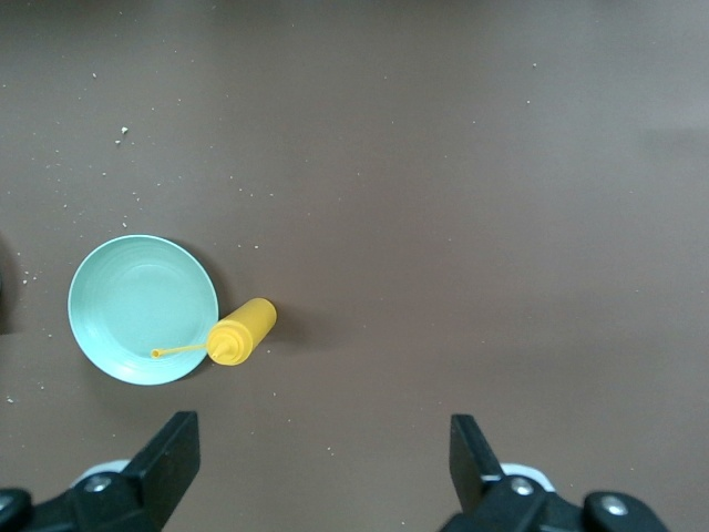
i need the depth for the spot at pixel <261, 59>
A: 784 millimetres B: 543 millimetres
B: 543 millimetres
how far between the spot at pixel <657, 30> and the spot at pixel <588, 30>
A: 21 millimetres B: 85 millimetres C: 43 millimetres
B: 85 millimetres
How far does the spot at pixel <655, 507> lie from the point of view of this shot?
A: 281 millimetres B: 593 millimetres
B: 593 millimetres
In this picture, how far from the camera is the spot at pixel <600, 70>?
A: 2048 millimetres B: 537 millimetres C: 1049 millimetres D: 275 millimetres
B: 537 millimetres
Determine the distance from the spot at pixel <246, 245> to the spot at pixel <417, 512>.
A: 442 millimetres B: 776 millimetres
A: 442 millimetres
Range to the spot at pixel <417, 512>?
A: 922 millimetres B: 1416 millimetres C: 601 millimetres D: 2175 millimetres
C: 601 millimetres
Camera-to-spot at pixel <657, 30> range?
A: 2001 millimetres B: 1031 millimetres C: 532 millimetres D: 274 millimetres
C: 532 millimetres
